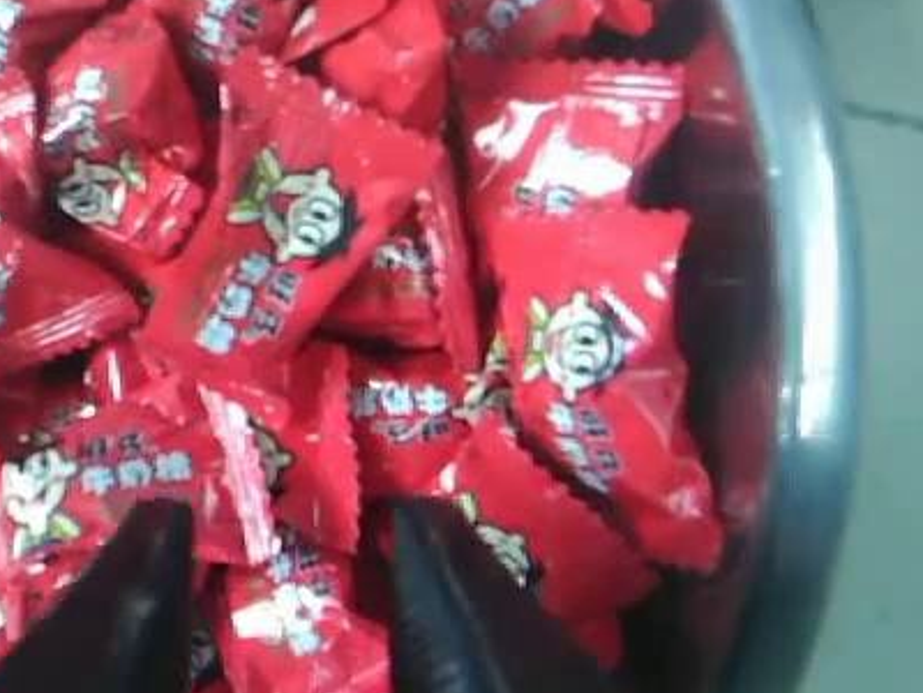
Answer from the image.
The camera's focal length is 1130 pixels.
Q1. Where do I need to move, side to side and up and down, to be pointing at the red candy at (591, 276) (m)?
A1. right 0.036 and up 0.024

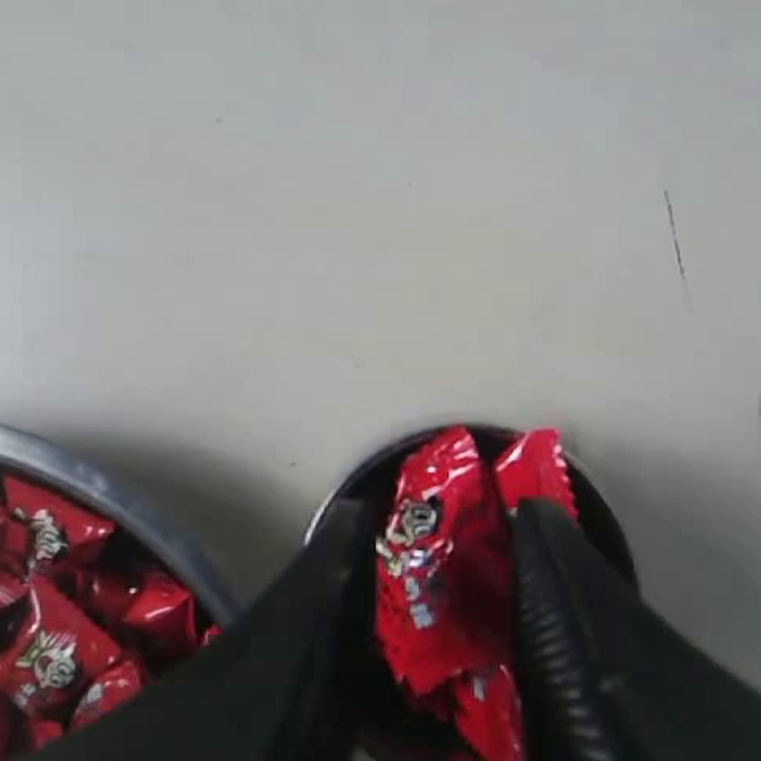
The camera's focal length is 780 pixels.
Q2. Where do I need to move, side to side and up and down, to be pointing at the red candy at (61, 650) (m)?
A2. left 0.095 and down 0.067

